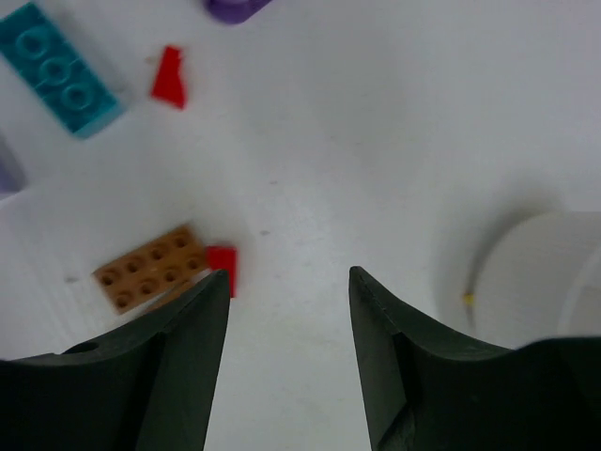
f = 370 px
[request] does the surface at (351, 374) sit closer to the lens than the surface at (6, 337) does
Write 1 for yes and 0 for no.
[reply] 0
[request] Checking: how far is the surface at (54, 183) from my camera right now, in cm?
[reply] The camera is separated from the surface at (54, 183) by 22.0 cm.
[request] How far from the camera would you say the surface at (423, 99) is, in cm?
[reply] The surface at (423, 99) is at a depth of 27.7 cm.
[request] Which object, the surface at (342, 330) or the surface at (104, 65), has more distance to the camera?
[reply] Of the pair the surface at (342, 330) and the surface at (104, 65), the one farther out is the surface at (342, 330).
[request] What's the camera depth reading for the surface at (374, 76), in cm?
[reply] Relative to the camera, the surface at (374, 76) sits at a depth of 26.5 cm.
